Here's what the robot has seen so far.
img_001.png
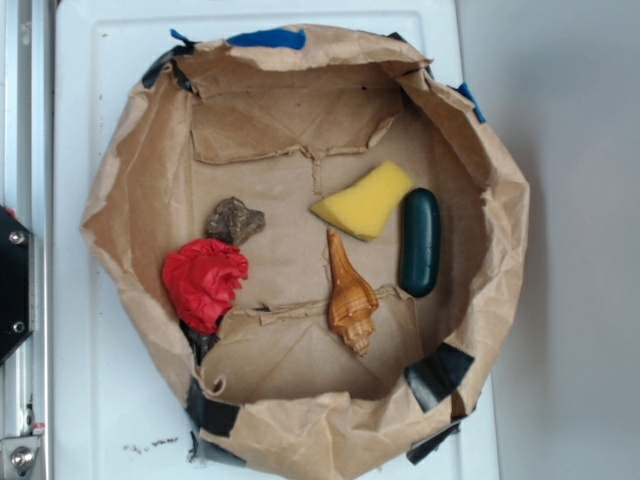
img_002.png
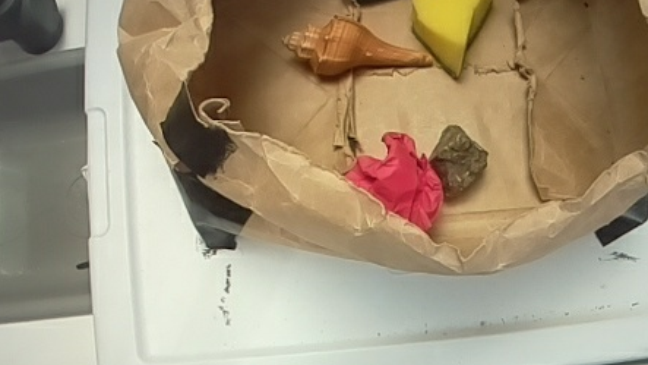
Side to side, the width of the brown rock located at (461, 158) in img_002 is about three centimetres.
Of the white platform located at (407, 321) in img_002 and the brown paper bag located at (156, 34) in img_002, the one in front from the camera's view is the brown paper bag.
